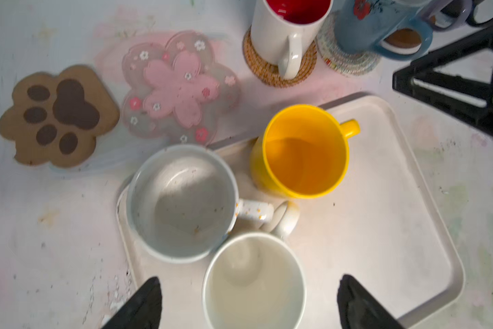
> The plain cream mug at (254,287): nearer than 16 inches to the end effector's fingertips?
yes
> How far left or right should I steer the arm to line up with the speckled mug at (183,202)? Measure in inches.
left 3 inches
> how far sideways is the bare pink flower coaster at (180,88) from the tool tip
Measure in inches.
left 4 inches
> how much left or right till im lined up with the tray at (391,213)
Measure in inches.
right 7 inches
